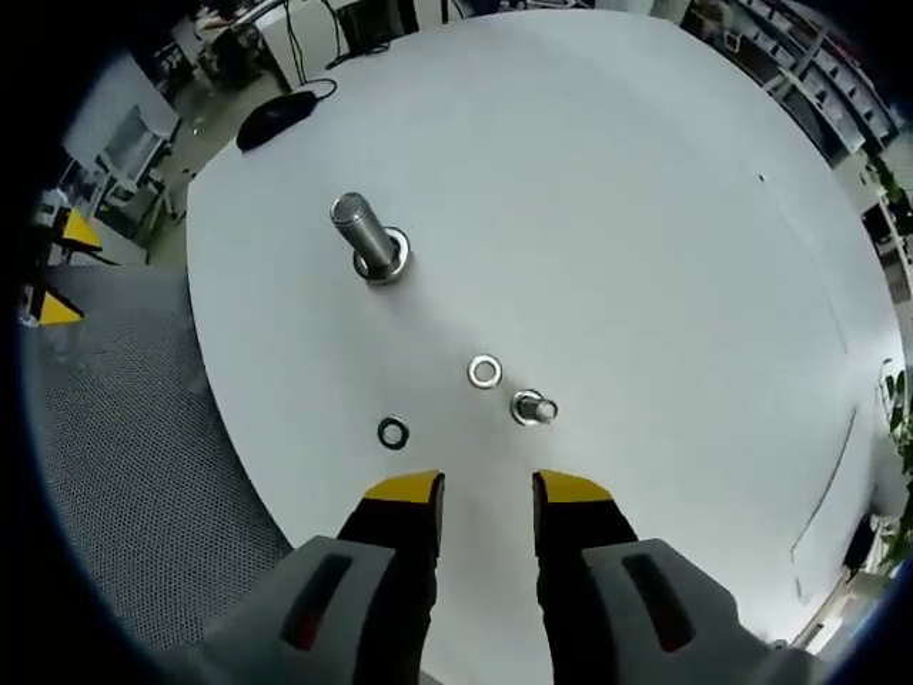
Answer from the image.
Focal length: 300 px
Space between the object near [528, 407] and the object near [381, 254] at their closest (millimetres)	94
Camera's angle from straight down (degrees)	12
